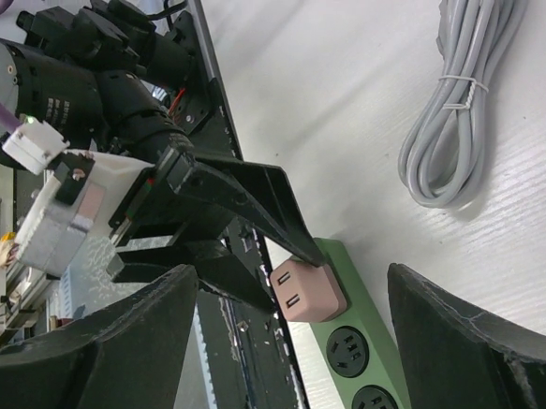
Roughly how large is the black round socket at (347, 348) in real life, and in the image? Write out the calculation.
True span ≈ 3.6 cm
Opposite edges: (347, 327), (347, 377)
Span in pixels = 377 − 327 = 50 px
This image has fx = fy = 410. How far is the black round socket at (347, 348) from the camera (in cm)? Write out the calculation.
Depth = focal length × true span ÷ span in pixels = 410 × 3.6 ÷ 50 = 29.5 cm
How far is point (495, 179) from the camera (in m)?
0.27
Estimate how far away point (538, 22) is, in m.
0.27
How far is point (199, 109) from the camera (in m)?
0.51
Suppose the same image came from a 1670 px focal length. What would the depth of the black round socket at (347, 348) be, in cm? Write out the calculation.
Depth = focal length × true span ÷ span in pixels = 1670 × 3.6 ÷ 50 = 120.2 cm
